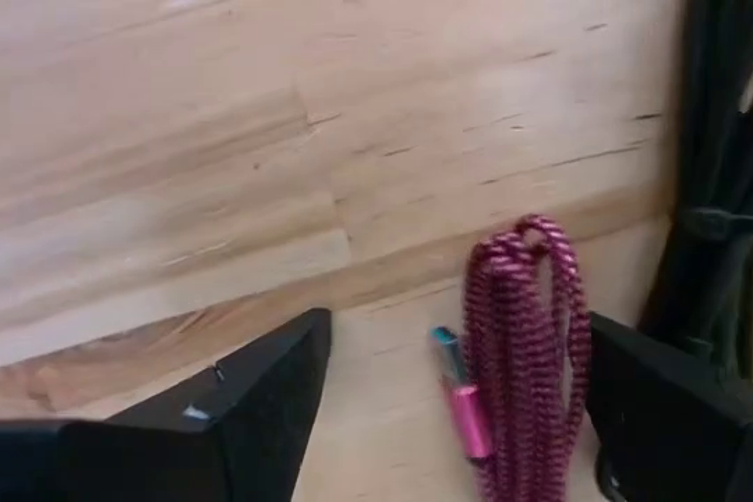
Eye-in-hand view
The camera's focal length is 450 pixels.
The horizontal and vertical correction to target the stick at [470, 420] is 0cm to the right and 2cm down.
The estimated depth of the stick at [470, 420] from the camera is 11cm.
